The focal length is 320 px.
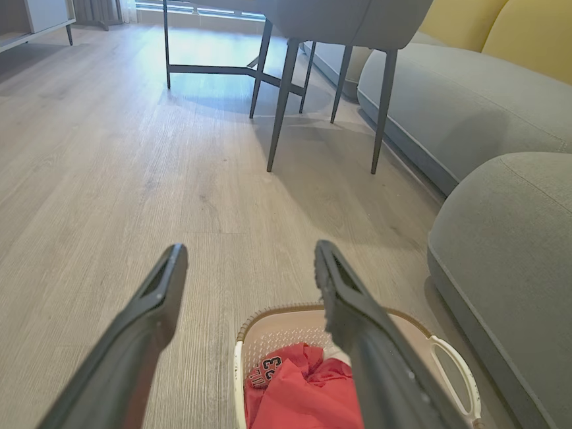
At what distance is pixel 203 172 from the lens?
1.037 metres

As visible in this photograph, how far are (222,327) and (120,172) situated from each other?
632mm

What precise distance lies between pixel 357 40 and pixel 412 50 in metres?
0.620

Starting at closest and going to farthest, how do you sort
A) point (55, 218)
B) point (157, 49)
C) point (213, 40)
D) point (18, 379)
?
point (18, 379) → point (55, 218) → point (157, 49) → point (213, 40)

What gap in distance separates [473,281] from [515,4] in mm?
1725

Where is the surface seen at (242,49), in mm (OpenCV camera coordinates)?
(-326, -1248, 2370)

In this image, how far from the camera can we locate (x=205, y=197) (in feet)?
3.072

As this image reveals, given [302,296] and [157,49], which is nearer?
[302,296]

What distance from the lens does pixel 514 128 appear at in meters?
0.850

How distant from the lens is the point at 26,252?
0.676 metres

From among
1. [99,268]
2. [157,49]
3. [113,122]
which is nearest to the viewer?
[99,268]

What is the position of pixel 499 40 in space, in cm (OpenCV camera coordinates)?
(109.2, -89.4, 168.2)

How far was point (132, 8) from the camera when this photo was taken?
2.652 meters

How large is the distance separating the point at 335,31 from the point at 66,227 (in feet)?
2.896

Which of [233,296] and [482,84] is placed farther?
[482,84]

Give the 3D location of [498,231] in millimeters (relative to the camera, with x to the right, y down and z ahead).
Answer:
(353, 28, 560)

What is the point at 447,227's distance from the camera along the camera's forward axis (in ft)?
2.186

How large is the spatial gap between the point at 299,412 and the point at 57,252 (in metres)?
0.622

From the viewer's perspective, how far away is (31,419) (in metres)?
0.436

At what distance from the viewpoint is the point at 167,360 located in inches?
21.41

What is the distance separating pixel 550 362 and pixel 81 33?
3080 millimetres

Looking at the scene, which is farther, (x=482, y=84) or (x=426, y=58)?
(x=426, y=58)

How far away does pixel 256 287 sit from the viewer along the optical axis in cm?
70.9
